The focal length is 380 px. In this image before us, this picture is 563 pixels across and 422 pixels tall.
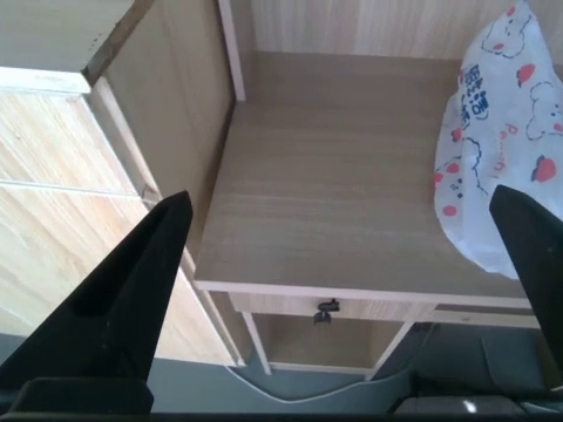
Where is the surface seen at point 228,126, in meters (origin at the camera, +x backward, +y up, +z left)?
(-0.648, 0.138, 0.087)

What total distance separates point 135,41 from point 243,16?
12.18 inches

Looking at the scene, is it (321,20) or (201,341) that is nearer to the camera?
(321,20)

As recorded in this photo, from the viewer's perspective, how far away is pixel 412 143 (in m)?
0.599

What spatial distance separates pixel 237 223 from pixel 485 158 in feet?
1.052

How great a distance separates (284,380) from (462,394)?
0.486m

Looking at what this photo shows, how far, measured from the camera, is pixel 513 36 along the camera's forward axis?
50.0cm

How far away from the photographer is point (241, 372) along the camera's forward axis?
1086 mm

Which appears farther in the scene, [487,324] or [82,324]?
[487,324]

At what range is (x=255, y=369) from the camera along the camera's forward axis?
1.088m

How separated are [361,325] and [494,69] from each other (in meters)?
0.729

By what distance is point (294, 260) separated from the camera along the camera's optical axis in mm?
485

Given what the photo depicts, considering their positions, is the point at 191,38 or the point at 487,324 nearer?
the point at 191,38

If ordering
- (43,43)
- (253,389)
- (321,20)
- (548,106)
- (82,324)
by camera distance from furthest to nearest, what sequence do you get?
1. (253,389)
2. (321,20)
3. (548,106)
4. (43,43)
5. (82,324)

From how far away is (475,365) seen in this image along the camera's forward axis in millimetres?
1070

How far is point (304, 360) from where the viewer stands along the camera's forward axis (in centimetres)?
98.9

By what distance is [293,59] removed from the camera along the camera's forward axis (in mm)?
729

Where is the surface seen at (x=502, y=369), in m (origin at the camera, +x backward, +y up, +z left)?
(-1.059, -0.447, -0.622)

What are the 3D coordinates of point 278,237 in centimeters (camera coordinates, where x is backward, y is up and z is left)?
(-50.6, -3.5, 0.3)

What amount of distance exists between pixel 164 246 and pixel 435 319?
1.833 feet

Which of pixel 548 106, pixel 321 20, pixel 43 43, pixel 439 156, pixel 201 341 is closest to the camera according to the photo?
pixel 43 43

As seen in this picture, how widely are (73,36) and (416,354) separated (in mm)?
1098

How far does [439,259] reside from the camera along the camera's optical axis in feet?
1.577
